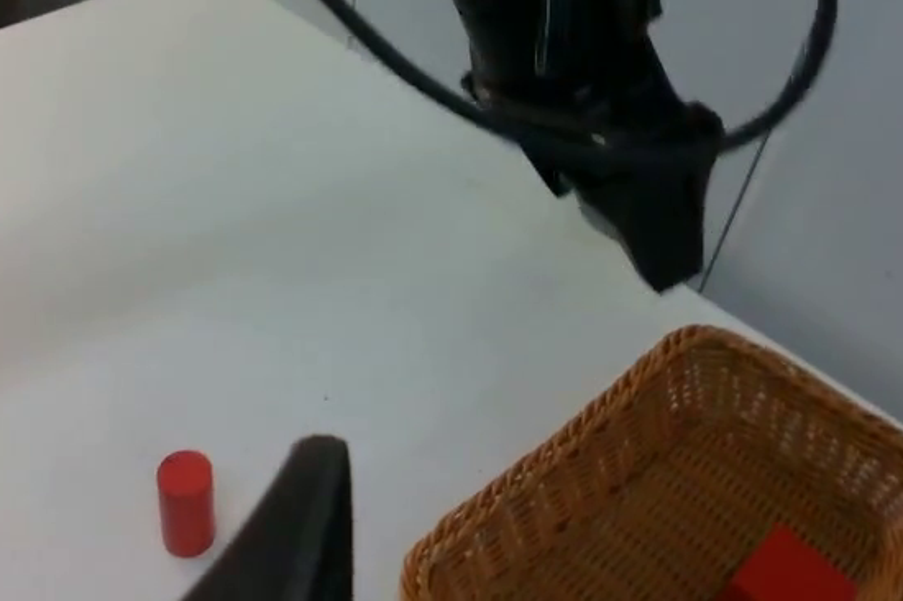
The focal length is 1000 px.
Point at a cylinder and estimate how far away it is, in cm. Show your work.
Location: (184, 503)
Opposite edges: (159, 505), (211, 503)
Size in the image = √((211 − 159)² + (505 − 503)²) = 52 px
Actual size ≈ 2.7 cm
Depth = focal length × actual size ÷ size in the image = 1000 × 2.7 ÷ 52 = 51.9 cm
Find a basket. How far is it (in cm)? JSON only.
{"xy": [595, 470], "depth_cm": 58.1}
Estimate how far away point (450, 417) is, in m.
0.642
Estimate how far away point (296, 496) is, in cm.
9.6
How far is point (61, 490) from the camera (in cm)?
57.8
